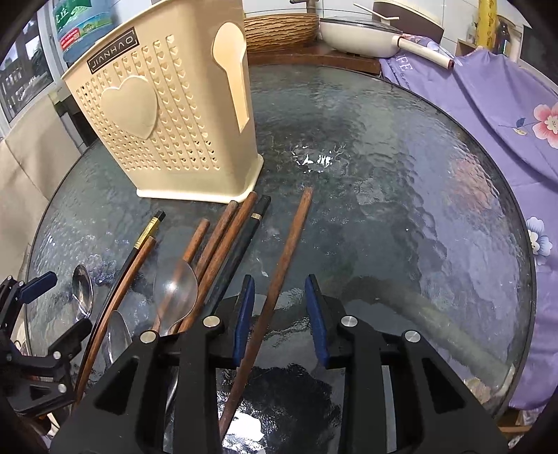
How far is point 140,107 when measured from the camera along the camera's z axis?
101mm

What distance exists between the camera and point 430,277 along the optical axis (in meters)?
0.125

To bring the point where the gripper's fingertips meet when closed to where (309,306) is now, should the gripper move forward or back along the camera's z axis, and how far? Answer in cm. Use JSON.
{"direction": "back", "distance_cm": 3.2}

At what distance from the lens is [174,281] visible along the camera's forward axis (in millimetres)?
117

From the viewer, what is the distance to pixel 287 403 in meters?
0.092

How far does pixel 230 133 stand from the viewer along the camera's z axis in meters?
0.128

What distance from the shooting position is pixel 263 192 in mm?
180

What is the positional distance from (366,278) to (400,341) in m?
0.073

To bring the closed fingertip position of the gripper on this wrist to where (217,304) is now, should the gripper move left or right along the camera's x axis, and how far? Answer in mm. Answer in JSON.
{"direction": "left", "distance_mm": 39}

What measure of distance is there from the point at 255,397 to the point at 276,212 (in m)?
0.132

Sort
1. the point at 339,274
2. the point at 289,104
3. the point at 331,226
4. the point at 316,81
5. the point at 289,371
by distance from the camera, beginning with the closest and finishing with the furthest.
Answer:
the point at 289,371 < the point at 339,274 < the point at 331,226 < the point at 289,104 < the point at 316,81

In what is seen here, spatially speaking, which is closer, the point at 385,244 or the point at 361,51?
the point at 385,244

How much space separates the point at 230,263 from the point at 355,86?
0.379 meters

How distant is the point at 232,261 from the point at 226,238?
0.017 meters

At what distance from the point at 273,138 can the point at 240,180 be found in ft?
0.303

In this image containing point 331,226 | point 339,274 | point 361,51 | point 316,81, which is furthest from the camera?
point 361,51

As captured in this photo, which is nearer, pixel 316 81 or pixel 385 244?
pixel 385 244

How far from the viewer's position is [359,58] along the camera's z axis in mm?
478

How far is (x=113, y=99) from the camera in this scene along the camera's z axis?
0.094m

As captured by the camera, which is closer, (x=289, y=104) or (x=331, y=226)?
(x=331, y=226)

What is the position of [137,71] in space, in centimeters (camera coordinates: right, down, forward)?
(-8.1, -8.8, 7.9)

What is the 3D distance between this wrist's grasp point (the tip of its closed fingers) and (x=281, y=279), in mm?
6

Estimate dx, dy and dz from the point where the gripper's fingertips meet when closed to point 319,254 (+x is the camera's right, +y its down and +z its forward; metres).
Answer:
(0.027, -0.016, 0.015)

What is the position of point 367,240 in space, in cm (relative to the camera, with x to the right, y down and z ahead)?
(6.5, 1.1, 14.7)

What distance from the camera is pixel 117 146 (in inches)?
5.43

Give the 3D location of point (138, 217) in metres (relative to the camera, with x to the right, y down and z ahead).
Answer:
(-0.138, -0.007, 0.179)

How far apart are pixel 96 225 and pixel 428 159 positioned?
388 millimetres
